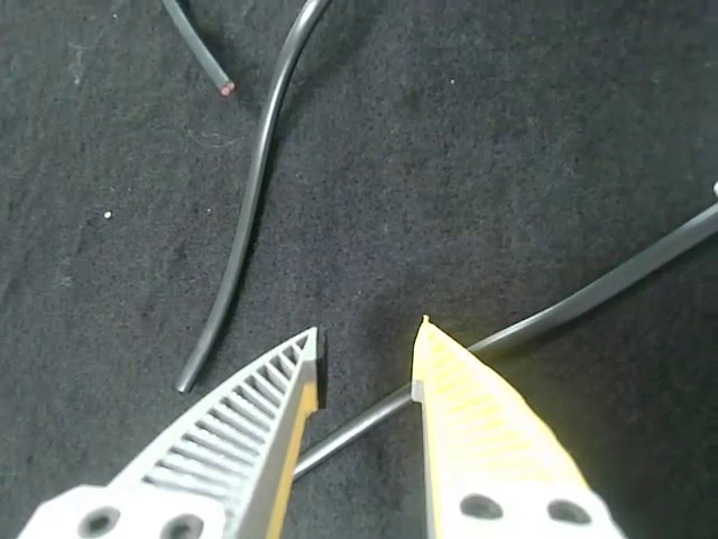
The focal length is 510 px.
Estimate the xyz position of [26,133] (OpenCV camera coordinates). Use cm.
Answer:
(-10.8, -4.4, 17.3)

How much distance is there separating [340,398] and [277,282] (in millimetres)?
36

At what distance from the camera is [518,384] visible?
123 mm

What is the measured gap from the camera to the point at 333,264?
139 millimetres

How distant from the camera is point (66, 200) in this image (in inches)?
6.59

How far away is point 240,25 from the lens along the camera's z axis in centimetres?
14.9

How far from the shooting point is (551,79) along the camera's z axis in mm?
123

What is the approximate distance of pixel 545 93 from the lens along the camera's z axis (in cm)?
12.3

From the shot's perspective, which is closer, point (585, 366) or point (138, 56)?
point (585, 366)

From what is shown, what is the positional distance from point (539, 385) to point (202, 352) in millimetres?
92

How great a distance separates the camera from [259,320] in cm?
14.6

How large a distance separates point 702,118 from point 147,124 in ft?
0.485

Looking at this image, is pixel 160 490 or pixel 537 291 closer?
pixel 160 490

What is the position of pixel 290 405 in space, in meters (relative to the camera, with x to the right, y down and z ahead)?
(-0.011, 0.028, 0.101)

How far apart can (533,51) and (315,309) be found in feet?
0.279

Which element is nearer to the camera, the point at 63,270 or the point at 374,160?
the point at 374,160

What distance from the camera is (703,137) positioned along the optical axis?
0.113m

